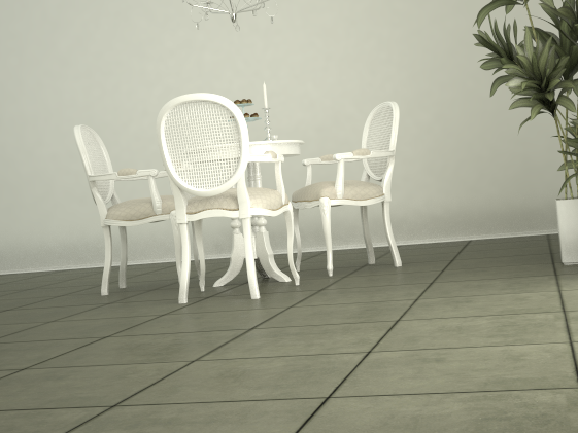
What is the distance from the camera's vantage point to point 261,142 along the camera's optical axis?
5.19 meters

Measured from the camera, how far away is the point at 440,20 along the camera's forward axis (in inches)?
294

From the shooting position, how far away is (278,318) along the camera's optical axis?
386cm

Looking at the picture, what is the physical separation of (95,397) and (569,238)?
10.1ft

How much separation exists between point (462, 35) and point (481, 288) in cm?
374

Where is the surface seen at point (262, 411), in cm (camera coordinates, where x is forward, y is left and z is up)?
(224, 6, -47)

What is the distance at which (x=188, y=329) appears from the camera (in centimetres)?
378

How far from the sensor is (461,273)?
16.3 feet

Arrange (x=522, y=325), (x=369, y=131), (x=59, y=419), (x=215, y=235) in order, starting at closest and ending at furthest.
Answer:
(x=59, y=419) < (x=522, y=325) < (x=369, y=131) < (x=215, y=235)

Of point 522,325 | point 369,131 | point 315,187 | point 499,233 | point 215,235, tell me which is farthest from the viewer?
point 215,235

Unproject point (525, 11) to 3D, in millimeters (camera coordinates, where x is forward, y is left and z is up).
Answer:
(7275, -1942, 1679)

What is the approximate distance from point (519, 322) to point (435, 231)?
4430mm

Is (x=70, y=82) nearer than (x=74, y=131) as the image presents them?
No

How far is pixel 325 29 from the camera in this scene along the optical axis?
7726 millimetres

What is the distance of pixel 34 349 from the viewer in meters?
3.65

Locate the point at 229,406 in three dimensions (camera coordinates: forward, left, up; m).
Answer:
(2.33, 0.15, -0.48)

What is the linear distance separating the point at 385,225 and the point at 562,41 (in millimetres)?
1549

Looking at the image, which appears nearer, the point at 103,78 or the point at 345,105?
the point at 345,105

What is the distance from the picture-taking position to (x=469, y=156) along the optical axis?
24.5ft

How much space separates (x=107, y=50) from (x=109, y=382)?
591 cm

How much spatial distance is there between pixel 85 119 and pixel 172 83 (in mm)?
901

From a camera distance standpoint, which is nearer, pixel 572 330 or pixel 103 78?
pixel 572 330

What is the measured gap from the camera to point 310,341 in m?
3.18
